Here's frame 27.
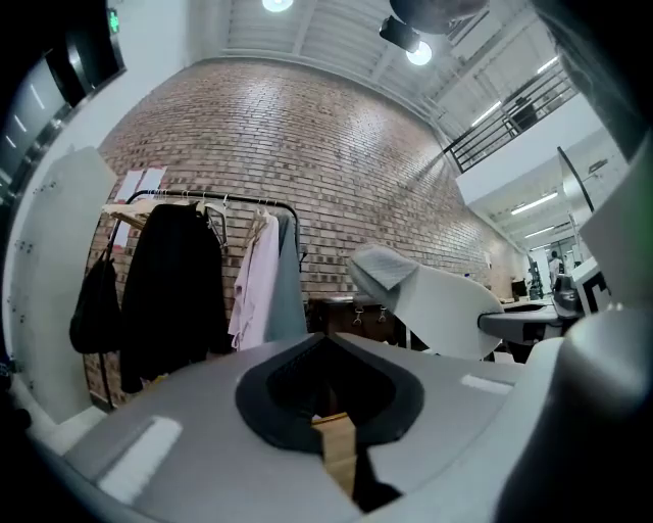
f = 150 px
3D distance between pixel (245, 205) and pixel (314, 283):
26 inches
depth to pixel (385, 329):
22 inches
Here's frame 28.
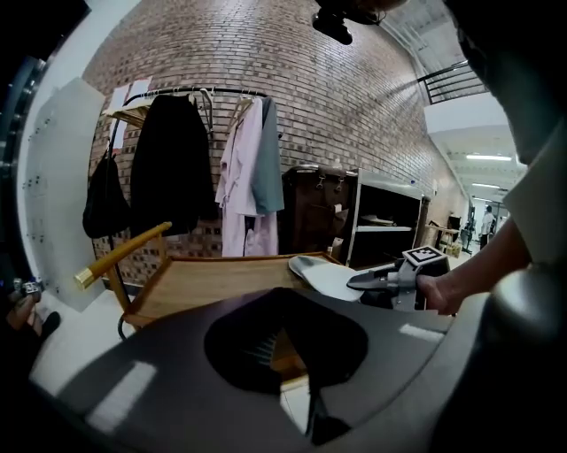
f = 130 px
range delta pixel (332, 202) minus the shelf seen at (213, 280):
11 inches
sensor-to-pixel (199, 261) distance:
16 inches
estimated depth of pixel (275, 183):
19 inches
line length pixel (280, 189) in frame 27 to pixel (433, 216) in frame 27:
67 inches
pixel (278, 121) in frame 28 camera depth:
33 inches
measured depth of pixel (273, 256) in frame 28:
20 inches
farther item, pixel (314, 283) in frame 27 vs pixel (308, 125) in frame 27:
Pixel (308, 125) in frame 27
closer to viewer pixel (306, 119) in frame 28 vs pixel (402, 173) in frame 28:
Pixel (306, 119) in frame 28
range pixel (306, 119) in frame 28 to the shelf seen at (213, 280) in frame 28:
47 inches
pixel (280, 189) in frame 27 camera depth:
39 inches
